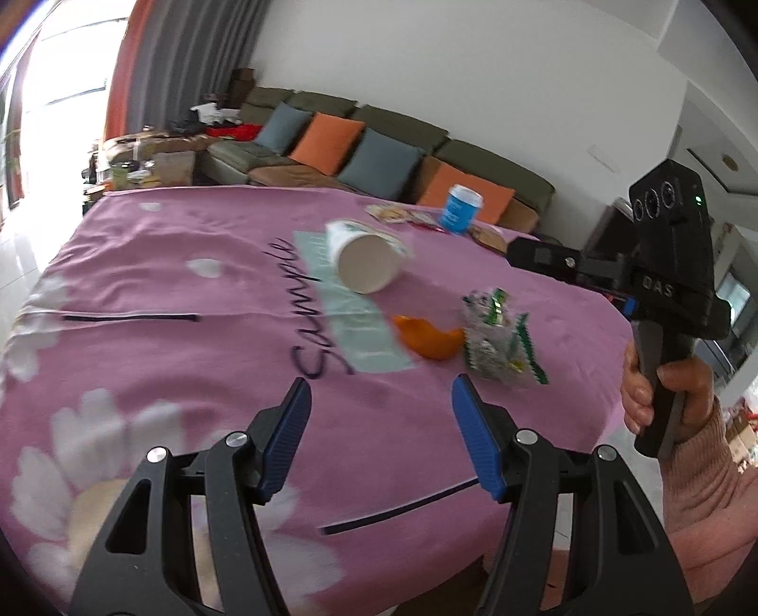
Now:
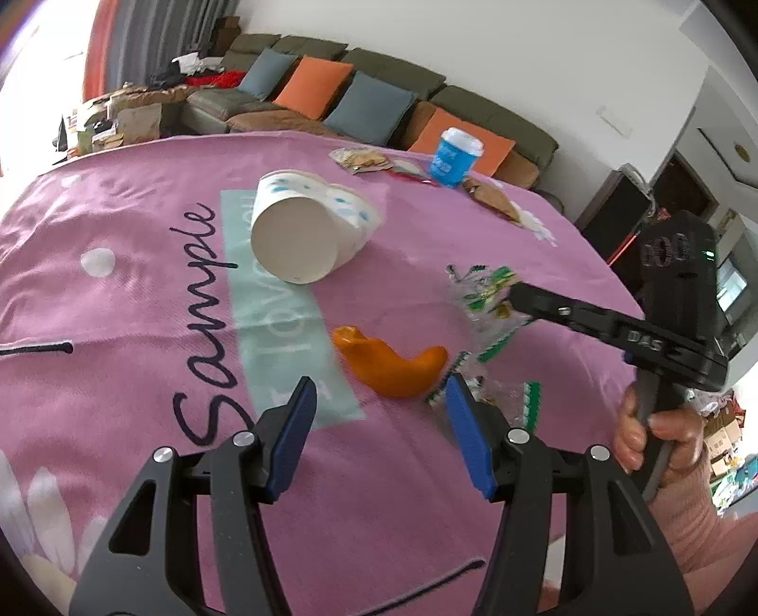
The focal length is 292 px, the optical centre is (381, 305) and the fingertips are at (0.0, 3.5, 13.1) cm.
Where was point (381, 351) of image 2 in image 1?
[426, 326]
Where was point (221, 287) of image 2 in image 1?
[312, 291]
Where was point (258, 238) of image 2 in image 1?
[343, 260]
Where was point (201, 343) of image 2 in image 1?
[304, 322]
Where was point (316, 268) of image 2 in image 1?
[377, 283]
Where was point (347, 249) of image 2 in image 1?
[394, 273]
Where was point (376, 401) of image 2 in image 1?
[422, 360]
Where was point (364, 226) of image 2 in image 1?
[406, 258]
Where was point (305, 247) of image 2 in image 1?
[372, 267]
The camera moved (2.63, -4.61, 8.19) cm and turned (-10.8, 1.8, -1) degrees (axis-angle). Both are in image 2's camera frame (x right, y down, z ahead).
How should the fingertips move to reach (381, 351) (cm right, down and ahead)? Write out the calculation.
In image 1: (426, 326)
Lens distortion: small
Corrected for the turn = (426, 326) rotated by (10.8, -1.8, 1) degrees = (417, 271)
Shift in y = 271 − 351 = -80 px
Pixels from centre = 271 − 305 = -34 px
Depth = (focal length × move down − pixels from centre × move ahead) / shift = (292 × (-4.61) − (-34) × 8.19) / (-80) = (-1346.12 − (-278.46)) / (-80) = -1067.66 / (-80) = 13.3 cm
Right of the camera = (x − centre x) × depth / focal length = (381 − 381) × 13.3 / 292 = 0.0 cm
Down from the camera = (y − centre y) × depth / focal length = (351 − 305) × 13.3 / 292 = 2.1 cm
From the fingertips = (right, down, depth) − fingertips = (0.0, 2.1, 13.3) − (0.0, 3.5, 13.1) = (0.0, -1.4, 0.2) cm
Between the fingers? maybe
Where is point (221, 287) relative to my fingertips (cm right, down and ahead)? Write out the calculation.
In image 1: (312, 291)
Lens distortion: too large to triangulate
Depth ≈ 14.6 cm
Right of the camera ≈ -9.0 cm
Down from the camera ≈ -1.0 cm
From the fingertips = (right, down, depth) − fingertips = (-9.0, -1.0, 14.6) − (0.0, 3.5, 13.1) = (-9.0, -4.5, 1.5) cm
Between the fingers? no
